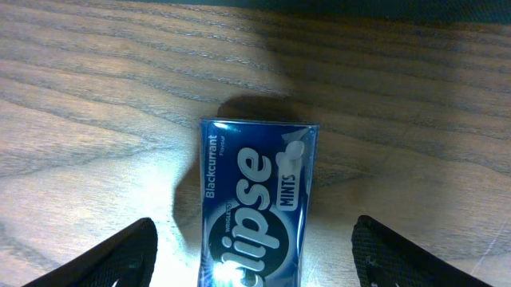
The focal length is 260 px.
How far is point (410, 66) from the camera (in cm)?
9.7
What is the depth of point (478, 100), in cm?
9.6
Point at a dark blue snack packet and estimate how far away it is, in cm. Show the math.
Pixel: (258, 154)
Endpoints: (203, 202), (308, 205)
Size in the image = sqrt((308 - 203)^2 + (205 - 202)^2) = 105 px
True size ≈ 3.4 cm
Depth = focal length * true size / size in the image = 260 * 3.4 / 105 = 8.4 cm
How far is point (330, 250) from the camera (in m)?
0.108
